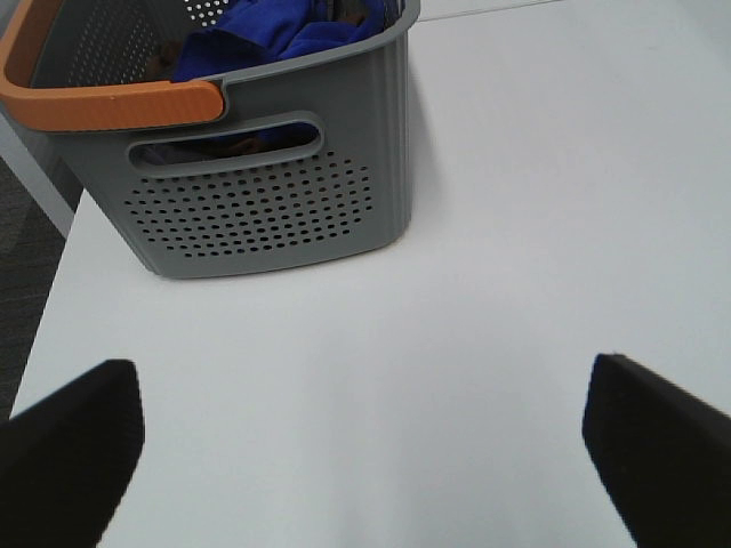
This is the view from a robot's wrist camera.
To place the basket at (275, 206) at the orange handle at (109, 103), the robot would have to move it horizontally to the left in the image.
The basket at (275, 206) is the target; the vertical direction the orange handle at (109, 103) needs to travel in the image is down.
